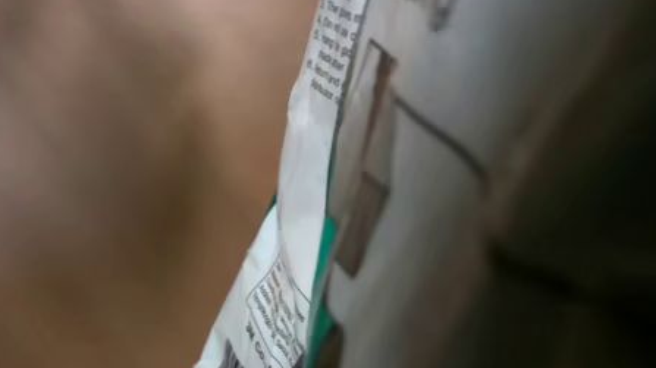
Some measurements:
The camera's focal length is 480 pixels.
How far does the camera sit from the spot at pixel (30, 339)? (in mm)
About 261 mm

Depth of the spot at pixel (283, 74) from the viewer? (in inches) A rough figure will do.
About 11 in

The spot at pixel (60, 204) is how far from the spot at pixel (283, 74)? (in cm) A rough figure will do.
About 14 cm

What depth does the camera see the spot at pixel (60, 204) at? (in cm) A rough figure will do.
About 27 cm

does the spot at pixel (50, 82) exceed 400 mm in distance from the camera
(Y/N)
N

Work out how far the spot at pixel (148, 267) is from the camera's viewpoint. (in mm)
About 266 mm

